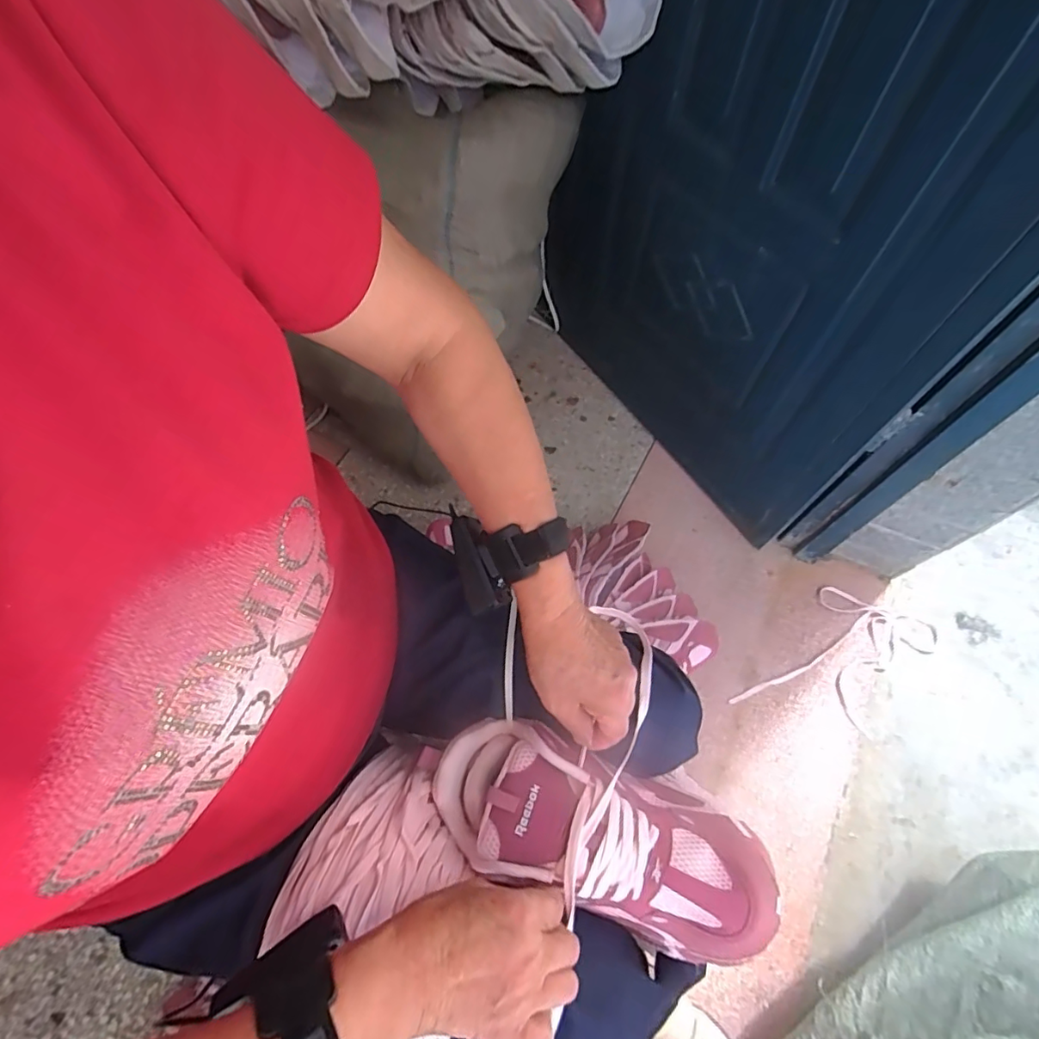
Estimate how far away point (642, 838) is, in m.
0.36
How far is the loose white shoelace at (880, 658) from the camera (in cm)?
88.7
